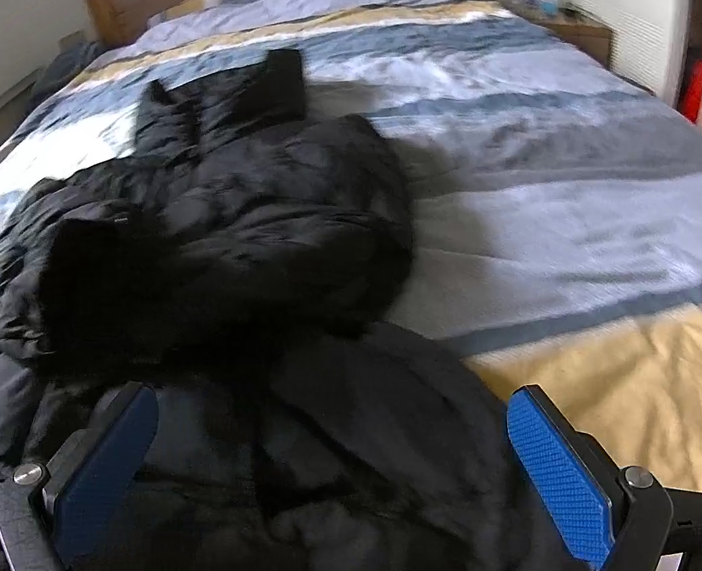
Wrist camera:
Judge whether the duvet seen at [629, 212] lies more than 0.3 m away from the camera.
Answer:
Yep.
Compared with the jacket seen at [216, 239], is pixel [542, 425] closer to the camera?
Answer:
Yep.
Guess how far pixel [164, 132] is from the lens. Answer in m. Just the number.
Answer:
0.536
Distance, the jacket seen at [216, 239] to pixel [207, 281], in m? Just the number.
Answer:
0.048
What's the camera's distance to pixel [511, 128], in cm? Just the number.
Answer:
50.9
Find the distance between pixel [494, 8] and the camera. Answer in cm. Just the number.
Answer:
106.9
